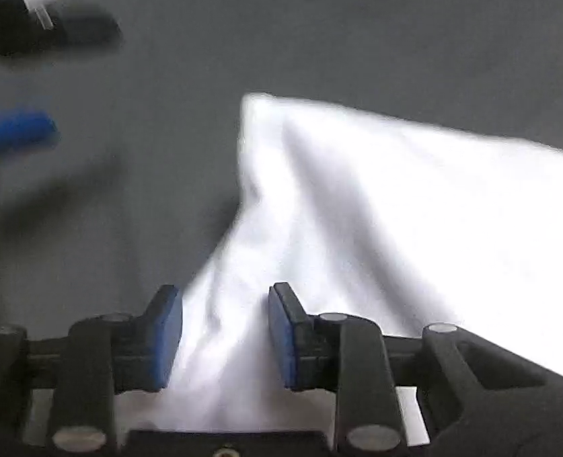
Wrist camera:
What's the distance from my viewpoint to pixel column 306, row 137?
about 17.4 centimetres
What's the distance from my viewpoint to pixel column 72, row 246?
about 23.6 centimetres
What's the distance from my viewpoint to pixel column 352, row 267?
about 15.6 centimetres
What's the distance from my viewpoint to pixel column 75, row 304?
about 21.3 centimetres
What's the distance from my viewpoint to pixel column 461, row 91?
about 26.0 centimetres
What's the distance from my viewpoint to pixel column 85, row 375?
about 7.4 centimetres
